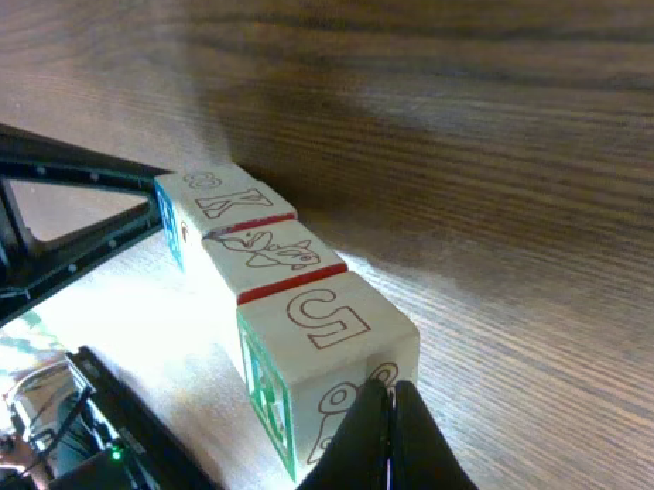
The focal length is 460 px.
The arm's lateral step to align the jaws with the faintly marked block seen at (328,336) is 1.1 cm left.
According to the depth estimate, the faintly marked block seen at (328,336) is 9.3 cm from the camera.
